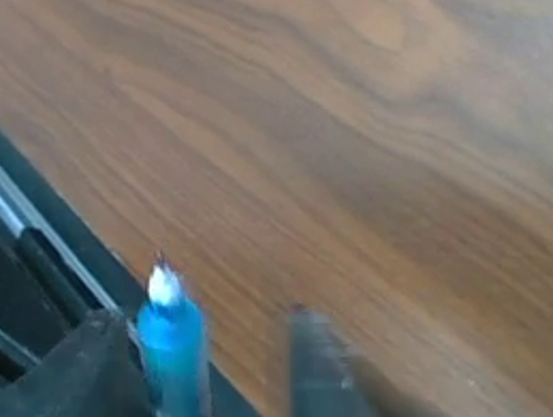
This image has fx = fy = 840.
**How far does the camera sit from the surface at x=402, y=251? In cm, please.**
33.0cm

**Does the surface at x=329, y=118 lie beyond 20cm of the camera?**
yes

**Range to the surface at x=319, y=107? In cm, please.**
36.2cm

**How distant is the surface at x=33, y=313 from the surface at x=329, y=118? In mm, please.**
209mm

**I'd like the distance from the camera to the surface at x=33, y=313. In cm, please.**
17.0cm

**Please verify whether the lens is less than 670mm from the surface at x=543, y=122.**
yes

